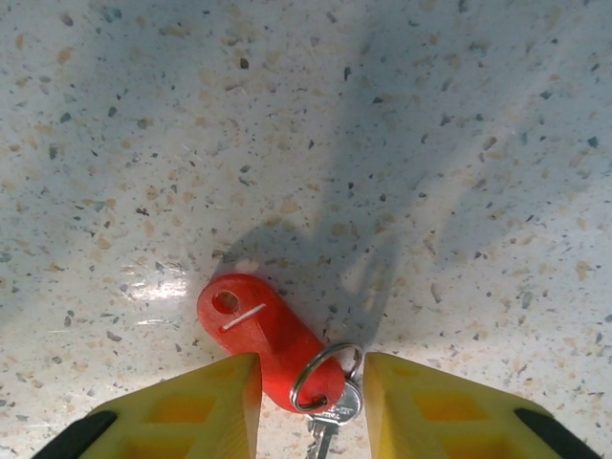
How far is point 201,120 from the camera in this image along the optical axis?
81 mm

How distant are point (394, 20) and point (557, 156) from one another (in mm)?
51

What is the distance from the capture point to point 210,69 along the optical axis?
0.078 metres

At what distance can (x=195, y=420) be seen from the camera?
0.071 meters

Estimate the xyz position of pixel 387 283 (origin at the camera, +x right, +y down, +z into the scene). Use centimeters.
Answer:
(2.1, 1.3, 9.8)

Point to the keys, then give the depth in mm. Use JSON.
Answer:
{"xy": [271, 337], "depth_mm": 95}

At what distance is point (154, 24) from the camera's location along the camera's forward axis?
0.075 m

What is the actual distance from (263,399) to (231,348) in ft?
0.071

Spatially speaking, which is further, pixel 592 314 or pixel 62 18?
pixel 592 314

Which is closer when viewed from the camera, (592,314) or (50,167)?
(50,167)

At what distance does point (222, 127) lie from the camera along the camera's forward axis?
0.082 meters

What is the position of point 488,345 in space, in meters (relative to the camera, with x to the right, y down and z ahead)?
(0.052, 0.032, 0.107)

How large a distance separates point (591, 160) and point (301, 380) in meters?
0.091

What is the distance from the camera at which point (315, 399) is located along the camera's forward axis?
0.330 feet

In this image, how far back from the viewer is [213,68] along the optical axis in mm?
78

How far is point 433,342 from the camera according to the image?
0.344 ft

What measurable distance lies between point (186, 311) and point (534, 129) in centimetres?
9.6
